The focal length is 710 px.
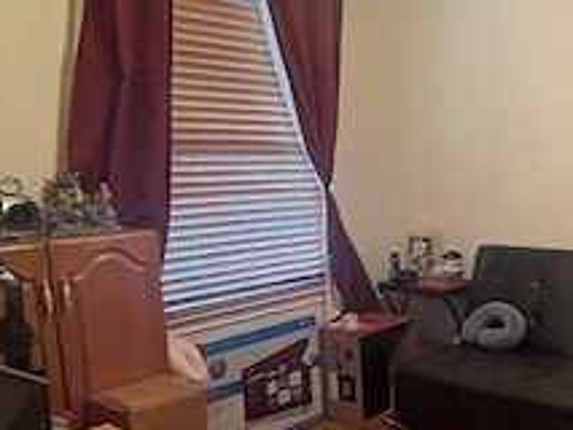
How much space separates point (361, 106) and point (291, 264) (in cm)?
97

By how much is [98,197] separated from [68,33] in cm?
63

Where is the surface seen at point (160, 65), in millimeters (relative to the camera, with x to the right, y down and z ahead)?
(-448, -570, 3092)

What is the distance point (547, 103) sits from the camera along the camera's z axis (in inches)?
132

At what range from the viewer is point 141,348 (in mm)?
2813

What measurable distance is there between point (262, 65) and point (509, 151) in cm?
126

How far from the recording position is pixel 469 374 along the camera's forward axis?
2.90m

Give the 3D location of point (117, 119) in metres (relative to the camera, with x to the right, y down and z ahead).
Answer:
(-0.60, -0.35, 3.05)

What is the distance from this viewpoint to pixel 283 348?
141 inches

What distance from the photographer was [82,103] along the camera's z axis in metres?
3.01

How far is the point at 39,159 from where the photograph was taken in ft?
9.81

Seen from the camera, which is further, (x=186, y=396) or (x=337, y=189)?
(x=337, y=189)

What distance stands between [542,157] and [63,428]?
7.73ft

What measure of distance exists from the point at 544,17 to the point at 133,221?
2078 mm

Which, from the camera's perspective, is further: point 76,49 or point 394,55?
point 394,55

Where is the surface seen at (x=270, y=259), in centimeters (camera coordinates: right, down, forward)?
(-5, 23, 364)

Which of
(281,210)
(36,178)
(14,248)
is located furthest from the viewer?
(281,210)

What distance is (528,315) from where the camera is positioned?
3185 mm

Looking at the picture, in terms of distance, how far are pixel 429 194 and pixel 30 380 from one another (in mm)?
3392

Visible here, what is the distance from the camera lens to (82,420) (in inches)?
104

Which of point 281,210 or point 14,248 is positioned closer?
point 14,248

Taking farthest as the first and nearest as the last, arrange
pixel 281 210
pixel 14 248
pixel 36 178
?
pixel 281 210
pixel 36 178
pixel 14 248

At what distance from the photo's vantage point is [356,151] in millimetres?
3970
